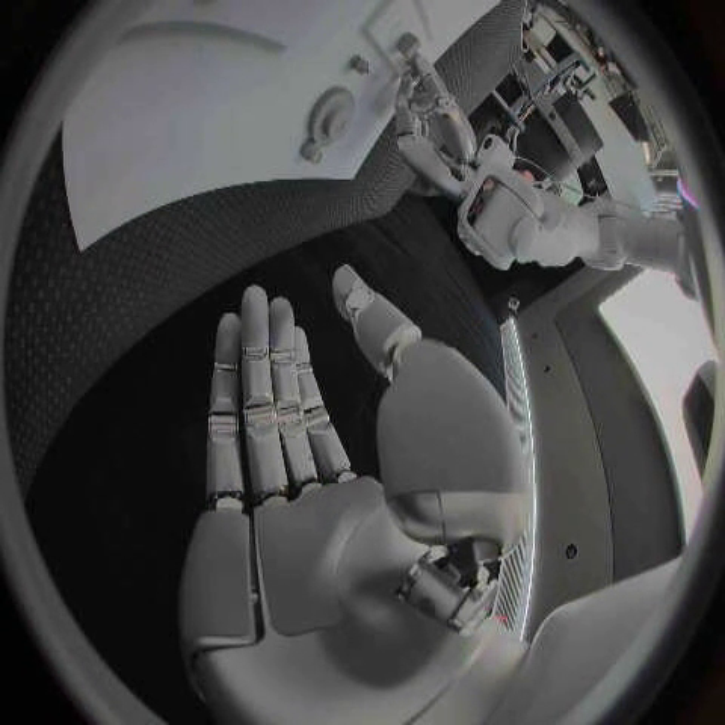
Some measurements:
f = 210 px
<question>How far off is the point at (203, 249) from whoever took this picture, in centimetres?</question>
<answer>It's roughly 17.8 cm from the lens.</answer>
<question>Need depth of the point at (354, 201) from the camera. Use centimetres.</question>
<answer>Roughly 42.4 cm.</answer>
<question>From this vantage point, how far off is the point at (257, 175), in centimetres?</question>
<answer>That's 16.3 cm.</answer>
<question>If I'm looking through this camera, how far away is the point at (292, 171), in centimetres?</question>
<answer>Roughly 19.9 cm from the viewpoint.</answer>
